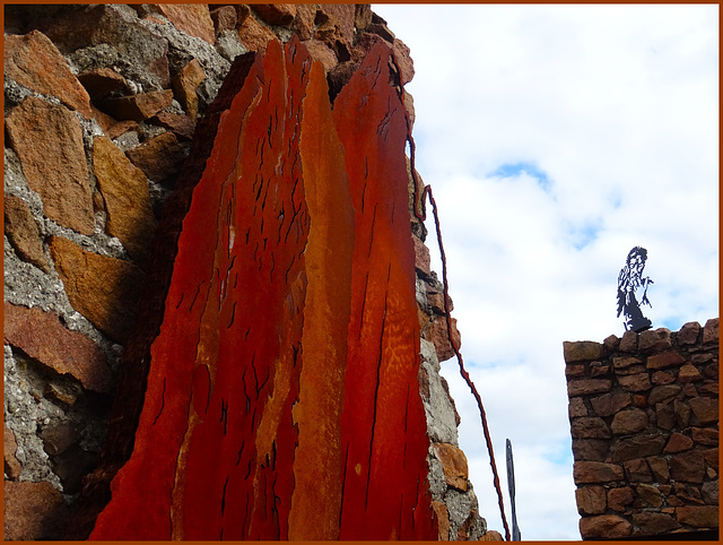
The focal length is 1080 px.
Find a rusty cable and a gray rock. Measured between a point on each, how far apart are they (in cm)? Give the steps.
Rusty cable: pixel (445, 293), depth ≈ 463.2 cm
Gray rock: pixel (437, 400), depth ≈ 457.3 cm
Difference in the image plane ≈ 45.3 cm
Depth difference = 463.2 - 457.3 = 5.9 cm
Distance = sqrt(difference in the image plane^2 + depth difference^2) = sqrt(45.3^2 + 5.9^2) = 45.7 cm
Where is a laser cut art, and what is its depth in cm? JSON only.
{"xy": [278, 326], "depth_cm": 380.7}
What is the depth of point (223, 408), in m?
3.66
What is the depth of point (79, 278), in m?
3.75
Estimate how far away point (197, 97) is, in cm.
416.9
